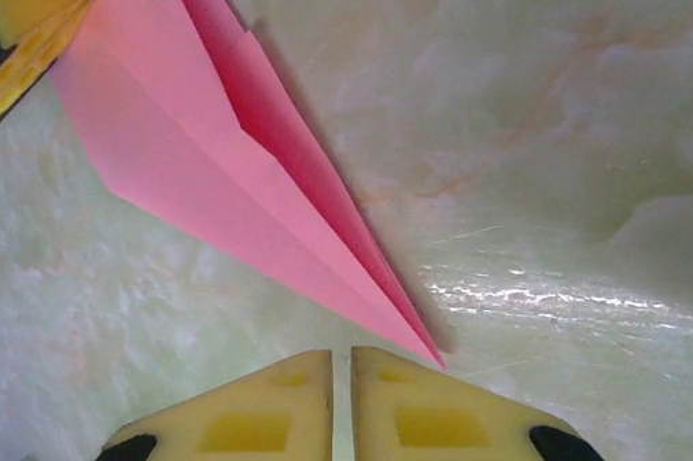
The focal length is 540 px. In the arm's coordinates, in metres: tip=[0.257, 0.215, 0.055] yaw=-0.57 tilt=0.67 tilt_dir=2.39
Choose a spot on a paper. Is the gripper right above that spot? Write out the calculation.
Paper: at (188, 124)
Spot straight below the gripper: (451, 273)
Gap right in the image ≈ -0.084 m
Gap up in the image ≈ 0.026 m
Image right, in the arm's axes = (cos(yaw), sin(yaw)) = (cos(-0.57), sin(-0.57)) = (0.842, -0.540)
Image up, in the arm's axes = (-sin(yaw), cos(yaw)) = (0.540, 0.842)
Move = gap right × image right + gap up × image up = -0.084 × (0.842, -0.540) + 0.026 × (0.540, 0.842) = (-0.057, 0.067) m
New position = tip + move = (0.257, 0.215) + (-0.057, 0.067) = (0.200, 0.282) m
Distance to move = √((-0.057)² + 0.067²) = 0.088 m
Lined up (within 0.02 m)? 0.088 ≥ 0.02, so no
